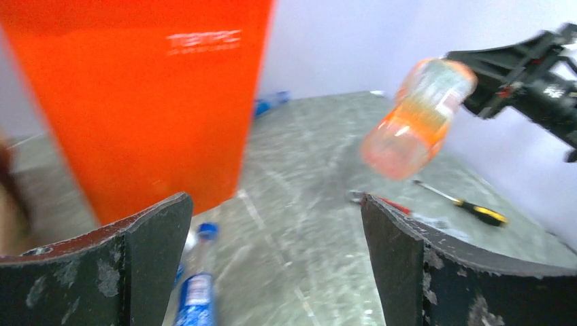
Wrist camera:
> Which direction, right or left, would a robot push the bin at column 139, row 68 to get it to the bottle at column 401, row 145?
right
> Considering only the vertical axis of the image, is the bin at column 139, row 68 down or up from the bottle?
up
